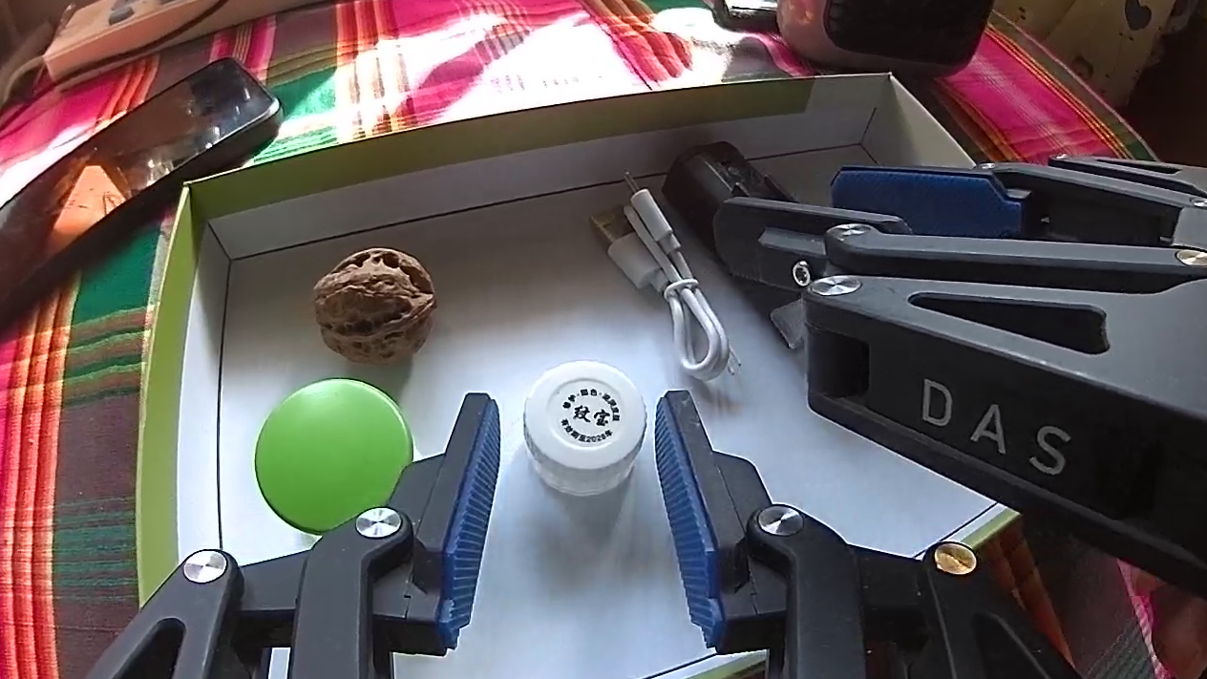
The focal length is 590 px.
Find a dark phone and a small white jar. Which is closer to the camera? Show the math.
Dark phone: at (116, 182), depth ~ 17.8 cm
Small white jar: at (584, 436), depth ~ 12.0 cm
Compare the depths: 12.0 < 17.8
Closer: small white jar
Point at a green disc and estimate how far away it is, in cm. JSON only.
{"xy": [334, 455], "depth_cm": 10.1}
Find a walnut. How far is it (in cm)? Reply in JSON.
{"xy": [375, 302], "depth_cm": 13.1}
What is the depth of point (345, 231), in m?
0.171
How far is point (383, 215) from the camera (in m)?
0.171
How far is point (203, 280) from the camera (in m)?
0.143
